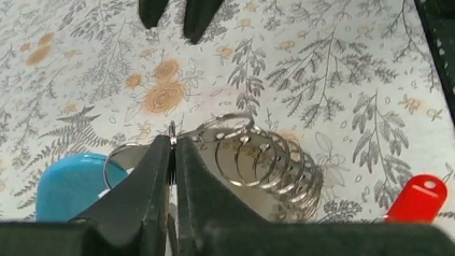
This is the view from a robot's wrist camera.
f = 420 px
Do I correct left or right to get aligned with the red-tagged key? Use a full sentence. Relative to the end effector, the red-tagged key falls on the right.
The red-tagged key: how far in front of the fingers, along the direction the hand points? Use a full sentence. The along-axis distance from the fingertips to the red-tagged key works out to 2.5 centimetres.
